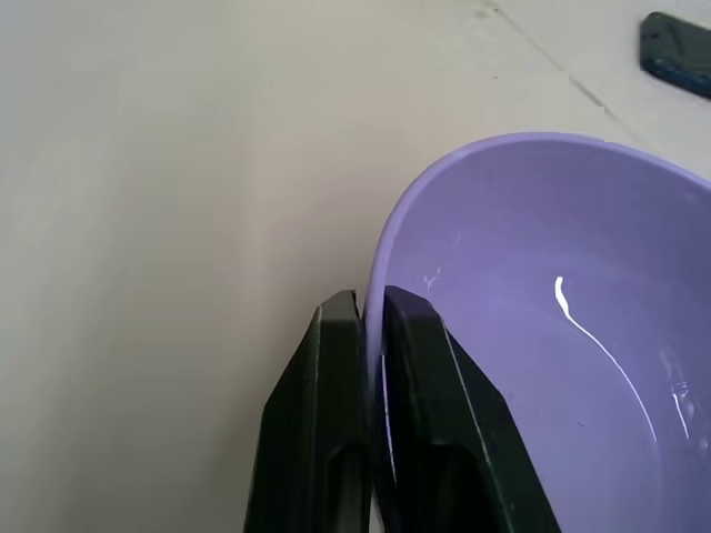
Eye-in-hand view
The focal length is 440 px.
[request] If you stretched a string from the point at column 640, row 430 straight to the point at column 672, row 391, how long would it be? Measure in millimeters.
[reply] Around 16 millimeters.
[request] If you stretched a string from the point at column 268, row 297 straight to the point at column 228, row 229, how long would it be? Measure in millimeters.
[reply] Around 33 millimeters.
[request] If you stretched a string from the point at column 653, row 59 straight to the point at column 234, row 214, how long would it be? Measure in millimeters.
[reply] Around 292 millimeters.
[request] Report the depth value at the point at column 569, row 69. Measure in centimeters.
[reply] Depth: 27.0 centimeters.
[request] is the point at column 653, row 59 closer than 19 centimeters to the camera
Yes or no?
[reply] no
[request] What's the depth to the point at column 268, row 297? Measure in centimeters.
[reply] Looks like 15.2 centimeters.
